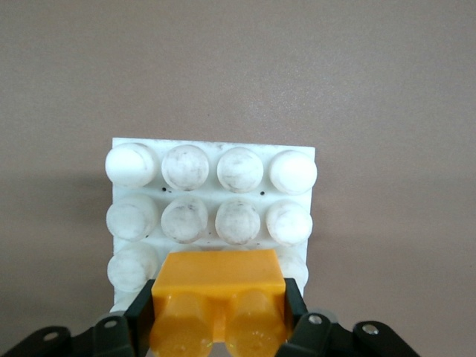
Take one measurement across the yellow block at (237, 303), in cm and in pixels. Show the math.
Actual span ≈ 6.1 cm
Opposite edges: (154, 303), (283, 303)
Span in the image = 283 - 154 = 129 px
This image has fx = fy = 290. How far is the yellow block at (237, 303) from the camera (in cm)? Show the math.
Distance from the camera = focal length * actual span / span in the image = 290 * 6.1 / 129 = 13.7 cm
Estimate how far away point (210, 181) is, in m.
0.179
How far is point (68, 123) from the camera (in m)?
0.183
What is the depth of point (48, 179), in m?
0.188
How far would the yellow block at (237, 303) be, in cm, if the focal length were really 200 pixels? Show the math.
Distance from the camera = focal length * actual span / span in the image = 200 * 6.1 / 129 = 9.5 cm
